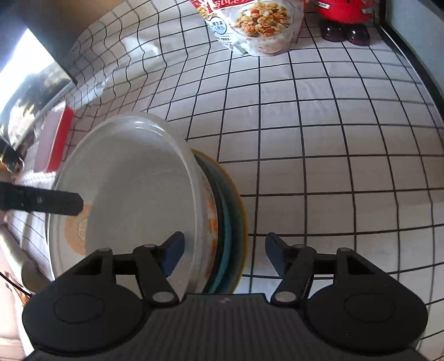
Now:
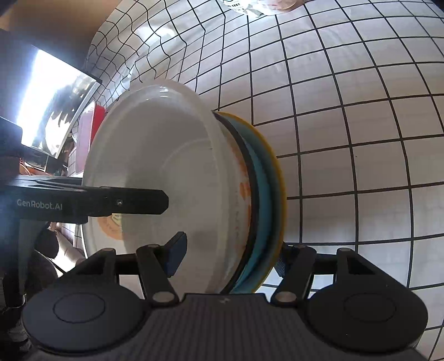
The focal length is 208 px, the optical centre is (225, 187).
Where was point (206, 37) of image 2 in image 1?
[187, 63]
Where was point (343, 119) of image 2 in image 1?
[302, 169]
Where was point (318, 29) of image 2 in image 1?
[295, 80]
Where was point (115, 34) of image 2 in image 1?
[102, 37]
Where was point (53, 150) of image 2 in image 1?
[12, 140]
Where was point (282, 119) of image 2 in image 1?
[246, 161]
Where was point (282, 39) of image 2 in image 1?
[260, 83]
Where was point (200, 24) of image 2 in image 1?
[185, 48]
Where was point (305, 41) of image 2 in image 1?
[281, 89]
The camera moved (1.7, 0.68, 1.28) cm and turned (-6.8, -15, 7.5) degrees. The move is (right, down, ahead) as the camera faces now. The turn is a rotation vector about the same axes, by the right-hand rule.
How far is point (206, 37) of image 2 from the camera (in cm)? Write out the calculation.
Same point in image 1: (187, 63)
Lens distortion: too large to triangulate
Estimated depth ≈ 31.0 cm
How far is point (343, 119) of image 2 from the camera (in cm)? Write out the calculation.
Same point in image 1: (302, 169)
Lens distortion: too large to triangulate
Estimated depth ≈ 15.4 cm
